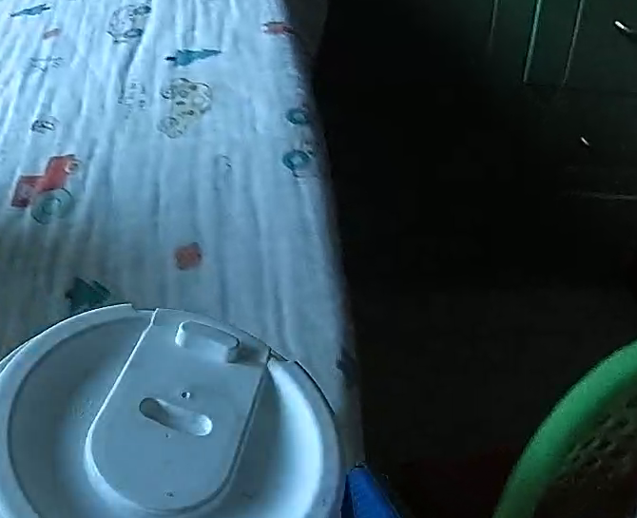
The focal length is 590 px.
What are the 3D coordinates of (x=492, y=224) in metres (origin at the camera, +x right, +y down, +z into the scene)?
(0.307, -0.062, 0.990)

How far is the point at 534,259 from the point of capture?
107.1cm

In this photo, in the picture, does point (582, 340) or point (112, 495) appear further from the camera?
point (582, 340)

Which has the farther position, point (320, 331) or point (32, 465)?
point (320, 331)

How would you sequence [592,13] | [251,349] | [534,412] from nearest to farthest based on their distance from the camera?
[251,349]
[592,13]
[534,412]

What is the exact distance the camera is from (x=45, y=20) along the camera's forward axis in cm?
36.3

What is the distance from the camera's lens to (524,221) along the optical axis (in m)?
0.99

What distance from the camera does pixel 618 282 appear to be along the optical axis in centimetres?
112.9

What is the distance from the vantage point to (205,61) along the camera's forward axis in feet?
1.03

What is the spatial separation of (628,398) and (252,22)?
0.29 meters

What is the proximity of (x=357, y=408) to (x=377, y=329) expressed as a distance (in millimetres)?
890

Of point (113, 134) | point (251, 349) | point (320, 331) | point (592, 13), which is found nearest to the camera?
point (251, 349)

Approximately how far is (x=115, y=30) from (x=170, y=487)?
32.6 cm

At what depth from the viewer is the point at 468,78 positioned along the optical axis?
75.3 cm

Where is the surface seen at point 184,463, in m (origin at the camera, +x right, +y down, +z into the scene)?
(-0.024, 0.039, 0.104)

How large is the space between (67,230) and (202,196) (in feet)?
0.20

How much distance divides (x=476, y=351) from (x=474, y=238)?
20.3 cm

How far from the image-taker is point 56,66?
1.053 feet

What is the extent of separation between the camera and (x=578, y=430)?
7.97 inches

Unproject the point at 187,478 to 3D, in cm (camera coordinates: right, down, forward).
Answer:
(-2.3, 4.1, 10.2)

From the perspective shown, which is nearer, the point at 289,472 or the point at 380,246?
the point at 289,472

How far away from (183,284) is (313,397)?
0.11 metres

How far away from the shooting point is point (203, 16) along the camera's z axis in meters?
0.35
